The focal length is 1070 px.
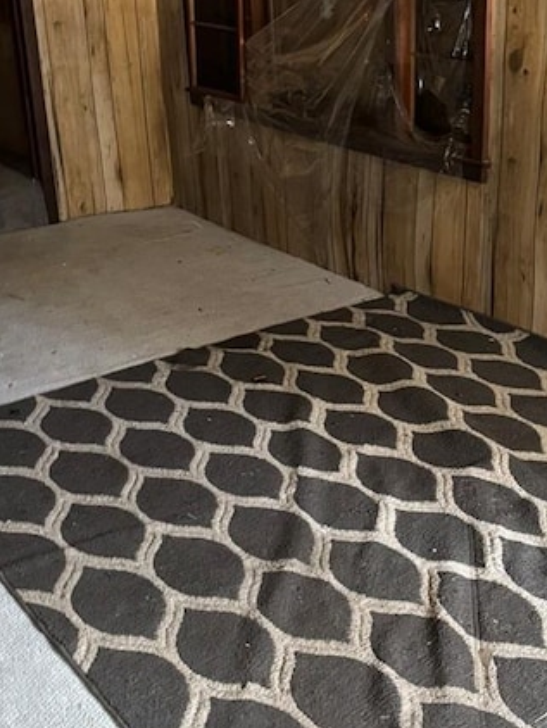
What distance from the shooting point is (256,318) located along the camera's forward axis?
3815mm

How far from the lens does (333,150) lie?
4.01 meters

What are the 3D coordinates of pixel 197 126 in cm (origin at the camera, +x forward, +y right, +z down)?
(480, -33, -106)

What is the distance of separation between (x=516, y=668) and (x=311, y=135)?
246 centimetres

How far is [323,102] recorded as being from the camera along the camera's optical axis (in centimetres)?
389

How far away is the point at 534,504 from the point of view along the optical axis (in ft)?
8.45

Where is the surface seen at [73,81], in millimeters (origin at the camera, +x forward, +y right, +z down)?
(4798, -872, -1241)

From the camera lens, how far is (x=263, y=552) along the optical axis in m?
2.44

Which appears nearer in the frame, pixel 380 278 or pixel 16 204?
pixel 380 278

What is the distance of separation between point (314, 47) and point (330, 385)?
1.35 metres

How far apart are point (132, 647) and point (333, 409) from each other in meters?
1.12

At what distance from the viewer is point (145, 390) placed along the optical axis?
10.7 feet

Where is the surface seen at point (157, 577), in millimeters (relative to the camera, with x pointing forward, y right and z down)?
(2364, -246, 460)

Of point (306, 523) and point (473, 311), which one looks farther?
point (473, 311)

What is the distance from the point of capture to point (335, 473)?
9.03ft

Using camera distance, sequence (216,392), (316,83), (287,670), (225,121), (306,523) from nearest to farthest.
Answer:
(287,670) → (306,523) → (216,392) → (316,83) → (225,121)

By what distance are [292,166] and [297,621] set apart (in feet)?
8.01

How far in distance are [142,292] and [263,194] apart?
29.7 inches

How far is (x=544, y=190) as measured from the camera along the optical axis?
3.30 metres

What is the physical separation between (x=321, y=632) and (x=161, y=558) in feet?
1.47

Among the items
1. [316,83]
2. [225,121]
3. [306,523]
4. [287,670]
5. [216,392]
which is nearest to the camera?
[287,670]

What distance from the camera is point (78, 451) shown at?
2.92 meters
